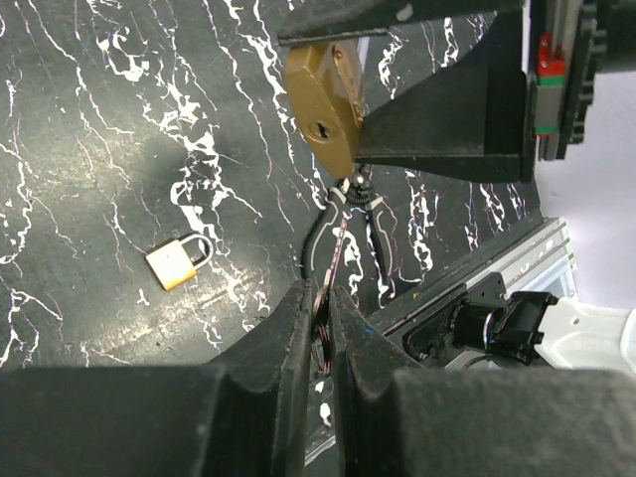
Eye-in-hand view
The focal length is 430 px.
real distance the surface at (474, 33) to the surface at (556, 71): 54.8 cm.
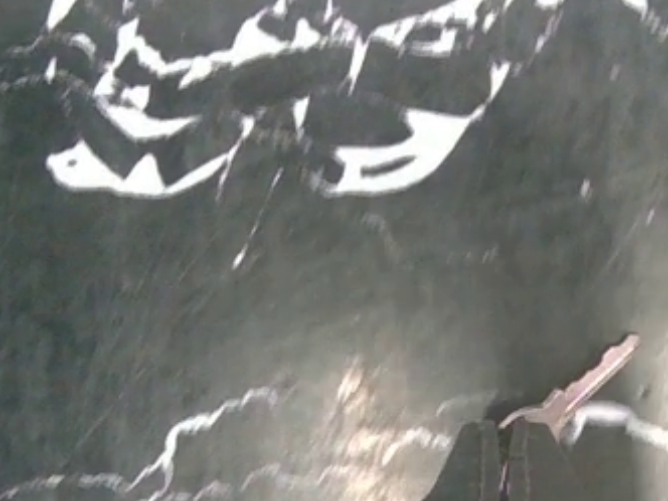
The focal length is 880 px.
real distance the surface at (435, 254) to the surface at (3, 97): 8.7 cm.
